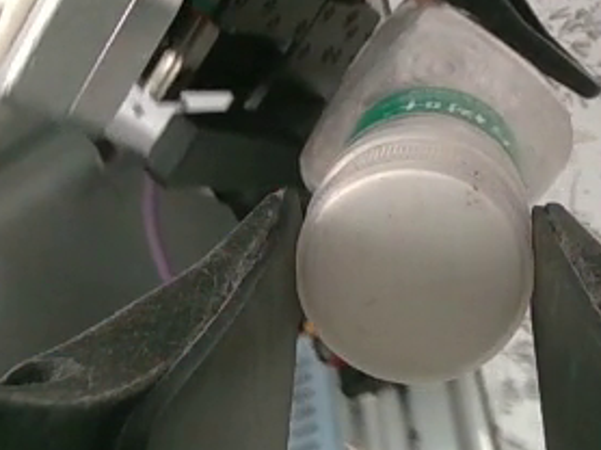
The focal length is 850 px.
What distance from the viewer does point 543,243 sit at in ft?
0.41

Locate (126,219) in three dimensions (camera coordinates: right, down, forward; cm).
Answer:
(-14.5, -0.7, 75.6)

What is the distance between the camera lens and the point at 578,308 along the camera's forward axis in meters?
0.09

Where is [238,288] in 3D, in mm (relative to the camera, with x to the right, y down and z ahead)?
(-7, 7, 103)

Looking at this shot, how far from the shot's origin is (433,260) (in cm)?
13.5

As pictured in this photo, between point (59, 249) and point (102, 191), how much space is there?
6.2cm

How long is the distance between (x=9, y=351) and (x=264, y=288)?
2.267ft

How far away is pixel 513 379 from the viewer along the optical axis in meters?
0.08

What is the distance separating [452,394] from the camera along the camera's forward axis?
47.0 centimetres

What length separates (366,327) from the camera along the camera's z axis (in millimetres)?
139

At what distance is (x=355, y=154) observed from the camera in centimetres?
14.7

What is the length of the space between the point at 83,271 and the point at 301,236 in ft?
2.09

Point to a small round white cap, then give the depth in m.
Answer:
[409,267], 0.135 m

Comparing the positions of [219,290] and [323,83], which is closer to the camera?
[219,290]

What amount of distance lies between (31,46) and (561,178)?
1.162ft

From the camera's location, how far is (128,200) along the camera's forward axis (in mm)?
768
